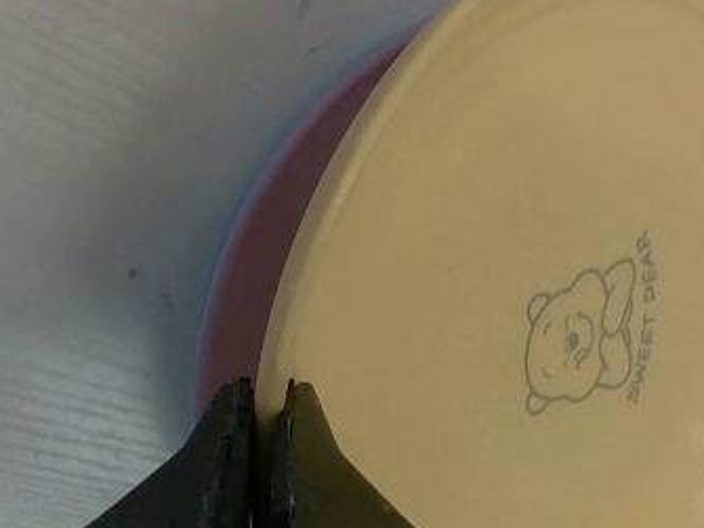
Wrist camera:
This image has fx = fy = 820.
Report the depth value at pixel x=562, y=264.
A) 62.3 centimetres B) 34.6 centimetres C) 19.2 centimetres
C
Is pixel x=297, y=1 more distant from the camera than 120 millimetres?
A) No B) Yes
B
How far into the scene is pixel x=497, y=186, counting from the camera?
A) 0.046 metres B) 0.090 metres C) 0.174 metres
C
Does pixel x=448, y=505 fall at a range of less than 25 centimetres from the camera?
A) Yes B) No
A
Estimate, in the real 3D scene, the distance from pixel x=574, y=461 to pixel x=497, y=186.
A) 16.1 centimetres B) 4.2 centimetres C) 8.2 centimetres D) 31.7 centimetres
C
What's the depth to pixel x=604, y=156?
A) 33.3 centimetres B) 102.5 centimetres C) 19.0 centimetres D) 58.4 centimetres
C
